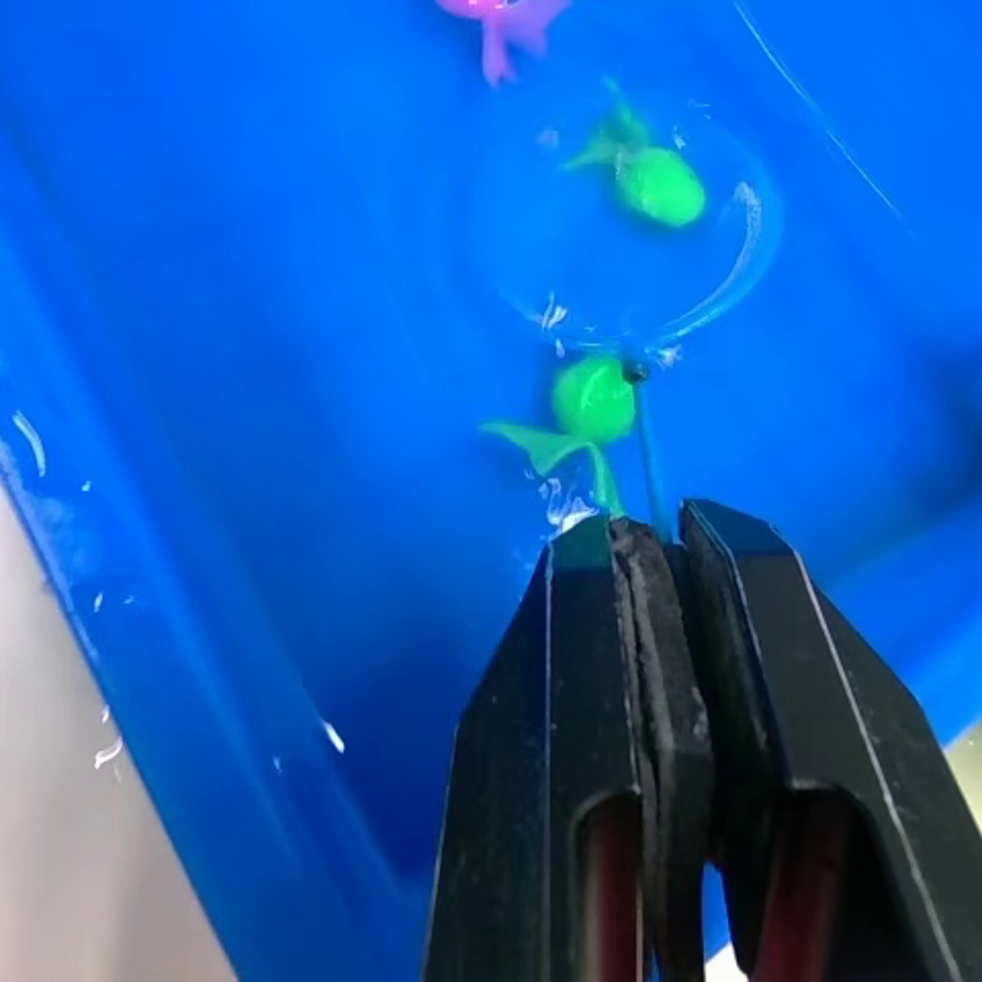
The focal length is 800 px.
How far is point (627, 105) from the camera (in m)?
0.19
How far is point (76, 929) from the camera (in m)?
0.13
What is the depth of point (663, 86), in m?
0.20
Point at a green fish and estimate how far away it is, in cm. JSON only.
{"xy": [659, 185], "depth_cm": 18.5}
